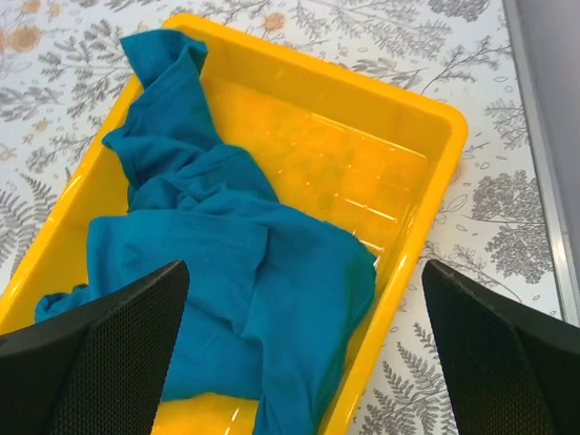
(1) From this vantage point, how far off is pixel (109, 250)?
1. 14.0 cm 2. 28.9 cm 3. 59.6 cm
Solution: 2.
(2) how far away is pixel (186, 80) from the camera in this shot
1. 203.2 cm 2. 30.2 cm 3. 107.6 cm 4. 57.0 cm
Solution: 2.
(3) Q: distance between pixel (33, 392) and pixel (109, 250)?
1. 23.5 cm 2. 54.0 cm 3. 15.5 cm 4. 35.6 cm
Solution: 1.
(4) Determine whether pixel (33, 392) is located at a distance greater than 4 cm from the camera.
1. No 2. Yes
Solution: 2.
